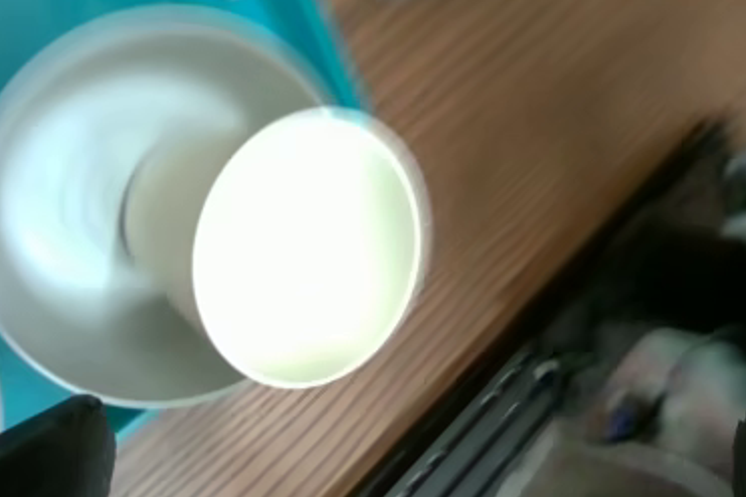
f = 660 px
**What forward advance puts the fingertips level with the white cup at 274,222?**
3.3 inches

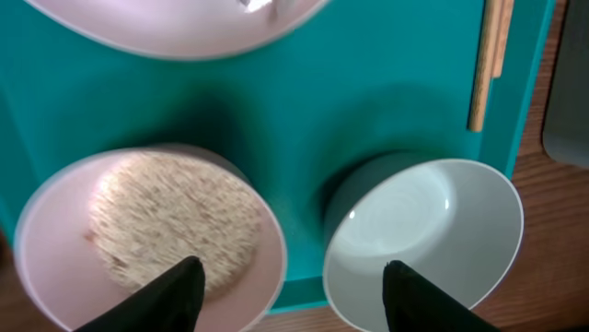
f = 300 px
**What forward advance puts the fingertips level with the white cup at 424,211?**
4.0 inches

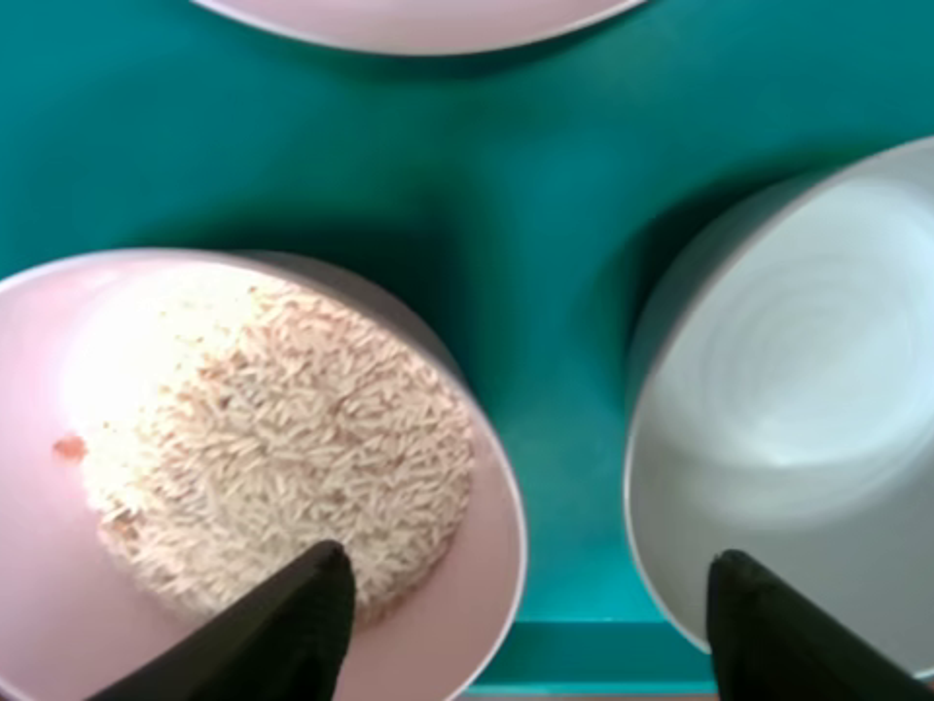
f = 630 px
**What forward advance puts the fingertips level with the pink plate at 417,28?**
2.4 inches

